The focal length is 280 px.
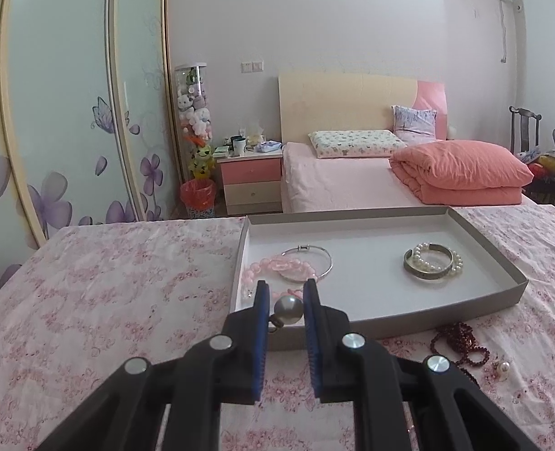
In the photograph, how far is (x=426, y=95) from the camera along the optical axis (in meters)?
1.957

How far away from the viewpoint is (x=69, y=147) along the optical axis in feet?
2.940

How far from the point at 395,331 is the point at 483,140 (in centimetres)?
298.8

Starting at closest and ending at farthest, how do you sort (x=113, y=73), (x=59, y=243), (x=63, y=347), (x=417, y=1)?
(x=63, y=347), (x=59, y=243), (x=113, y=73), (x=417, y=1)

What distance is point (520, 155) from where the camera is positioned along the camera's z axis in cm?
165.9

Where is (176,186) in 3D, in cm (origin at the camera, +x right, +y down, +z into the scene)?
(-84.1, -31.6, 218.9)

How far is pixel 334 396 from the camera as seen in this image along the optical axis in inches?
2.43

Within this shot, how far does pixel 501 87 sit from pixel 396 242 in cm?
303.4

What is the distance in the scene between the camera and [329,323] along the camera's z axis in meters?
0.083

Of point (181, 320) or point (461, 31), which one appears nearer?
point (181, 320)

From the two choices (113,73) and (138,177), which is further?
(138,177)

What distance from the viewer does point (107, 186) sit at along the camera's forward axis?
1.223 m

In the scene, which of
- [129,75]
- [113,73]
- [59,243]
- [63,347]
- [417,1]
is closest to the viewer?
[63,347]

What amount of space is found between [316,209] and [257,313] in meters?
1.086

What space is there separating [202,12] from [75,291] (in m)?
2.276

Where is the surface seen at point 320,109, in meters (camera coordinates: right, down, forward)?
(0.335, -0.909, 2.032)

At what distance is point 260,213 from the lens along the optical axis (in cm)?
211.8

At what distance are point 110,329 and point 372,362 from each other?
28.9 cm

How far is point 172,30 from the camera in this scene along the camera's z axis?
5.677ft

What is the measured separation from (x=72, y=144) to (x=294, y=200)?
3.505 ft

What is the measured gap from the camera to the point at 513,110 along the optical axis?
163.5cm

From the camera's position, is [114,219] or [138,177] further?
[138,177]

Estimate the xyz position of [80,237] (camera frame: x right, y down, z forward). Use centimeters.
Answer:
(-37.8, 2.5, 43.6)
